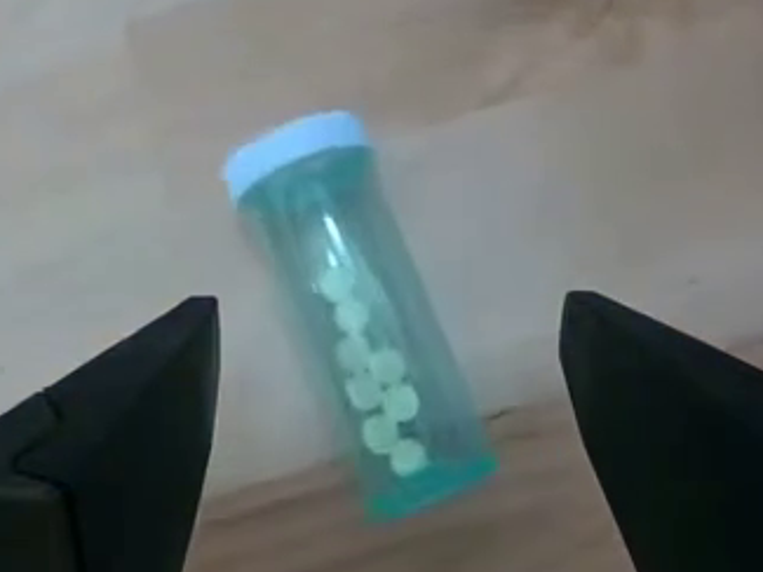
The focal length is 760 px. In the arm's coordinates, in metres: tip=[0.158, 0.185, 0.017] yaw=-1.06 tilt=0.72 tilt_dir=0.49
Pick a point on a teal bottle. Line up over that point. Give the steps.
Teal bottle: at (360, 319)
Spot straight below the gripper: (377, 357)
Error right in the picture ~ -0.003 m
Error up in the picture ~ 0.006 m
Picture right, in the arm's axes = (cos(yaw), sin(yaw)) = (cos(-1.06), sin(-1.06)) = (0.489, -0.872)
Picture up, in the arm's axes = (-sin(yaw), cos(yaw)) = (0.872, 0.489)
Move = error right * picture right + error up * picture up = -0.003 * (0.489, -0.872) + 0.006 * (0.872, 0.489) = (0.004, 0.006) m
New position = tip + move = (0.158, 0.185) + (0.004, 0.006) = (0.162, 0.191) m
Distance to move = sqrt(0.004**2 + 0.006**2) = 0.007 m
Lined up to begin with (within 0.02 m)? 0.007 < 0.02, so yes
